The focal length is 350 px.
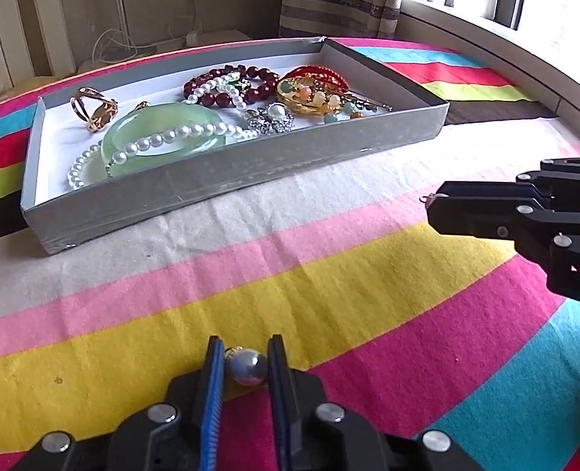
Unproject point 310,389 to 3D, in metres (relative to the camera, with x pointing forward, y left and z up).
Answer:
(0.090, -0.006, -0.042)

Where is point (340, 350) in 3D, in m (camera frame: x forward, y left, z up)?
(0.132, -0.021, -0.045)

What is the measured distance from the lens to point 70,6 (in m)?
0.687

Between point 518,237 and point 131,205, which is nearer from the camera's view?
point 518,237

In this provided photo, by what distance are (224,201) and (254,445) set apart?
124 millimetres

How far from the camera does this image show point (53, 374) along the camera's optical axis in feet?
0.357

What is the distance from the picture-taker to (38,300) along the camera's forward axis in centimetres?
13.1

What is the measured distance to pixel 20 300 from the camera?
0.129 metres

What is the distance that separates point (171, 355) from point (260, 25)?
1174mm

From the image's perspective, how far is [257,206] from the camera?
0.185 metres

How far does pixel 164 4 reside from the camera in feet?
2.723

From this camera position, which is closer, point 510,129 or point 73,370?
point 73,370

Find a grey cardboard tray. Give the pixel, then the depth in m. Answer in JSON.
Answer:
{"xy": [191, 191], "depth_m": 0.172}

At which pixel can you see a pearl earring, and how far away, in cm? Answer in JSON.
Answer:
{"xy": [246, 368], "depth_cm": 11.3}

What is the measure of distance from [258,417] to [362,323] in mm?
58

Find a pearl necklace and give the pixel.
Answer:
(158, 143)

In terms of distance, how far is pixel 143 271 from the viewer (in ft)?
0.490

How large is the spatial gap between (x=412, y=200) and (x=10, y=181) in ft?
0.903

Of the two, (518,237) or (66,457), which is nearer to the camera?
(66,457)

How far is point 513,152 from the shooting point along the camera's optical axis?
0.271 meters
